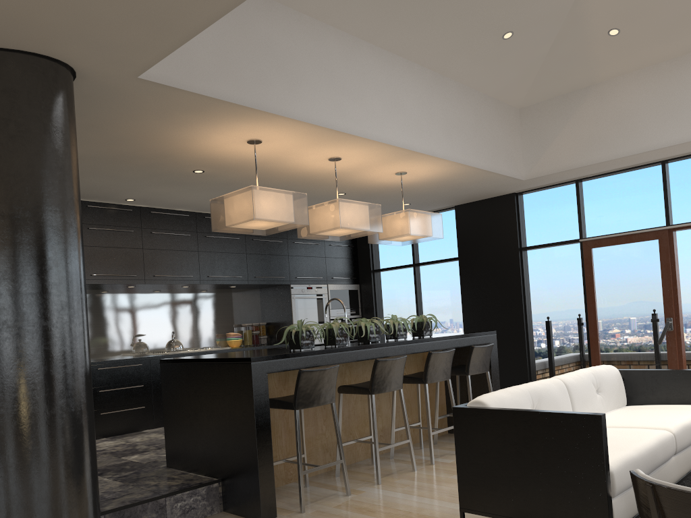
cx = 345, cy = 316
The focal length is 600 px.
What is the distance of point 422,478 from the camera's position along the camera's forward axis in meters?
4.64

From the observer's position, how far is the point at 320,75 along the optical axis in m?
4.50

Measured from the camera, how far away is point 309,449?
4.94m

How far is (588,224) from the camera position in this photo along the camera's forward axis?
272 inches

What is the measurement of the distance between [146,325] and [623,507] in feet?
19.7

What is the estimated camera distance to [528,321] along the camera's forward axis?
7.42 m

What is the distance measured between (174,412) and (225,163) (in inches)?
87.5

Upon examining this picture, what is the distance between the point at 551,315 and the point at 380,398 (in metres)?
2.82

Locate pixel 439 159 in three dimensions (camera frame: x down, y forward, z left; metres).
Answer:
(-1.48, 5.64, -0.89)

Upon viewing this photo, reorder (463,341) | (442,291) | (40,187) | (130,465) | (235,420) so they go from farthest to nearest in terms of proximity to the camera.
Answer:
(442,291) → (463,341) → (130,465) → (235,420) → (40,187)

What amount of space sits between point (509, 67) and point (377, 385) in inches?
139

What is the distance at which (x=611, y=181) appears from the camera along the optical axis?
6.71m

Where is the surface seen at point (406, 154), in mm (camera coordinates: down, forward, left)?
(-1461, 5395, -553)

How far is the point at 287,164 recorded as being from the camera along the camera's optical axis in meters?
5.43

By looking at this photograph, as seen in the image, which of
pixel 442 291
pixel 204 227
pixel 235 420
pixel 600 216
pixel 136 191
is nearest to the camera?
pixel 235 420

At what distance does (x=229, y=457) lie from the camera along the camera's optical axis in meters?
4.07

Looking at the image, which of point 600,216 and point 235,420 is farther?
point 600,216

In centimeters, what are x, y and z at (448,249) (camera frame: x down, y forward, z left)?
(-93, 824, -142)

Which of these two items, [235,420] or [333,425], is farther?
[333,425]

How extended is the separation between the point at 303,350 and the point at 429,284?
4.37m

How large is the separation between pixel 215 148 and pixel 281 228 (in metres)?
0.83

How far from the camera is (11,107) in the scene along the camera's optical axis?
2989 millimetres

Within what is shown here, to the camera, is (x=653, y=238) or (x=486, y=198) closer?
(x=653, y=238)
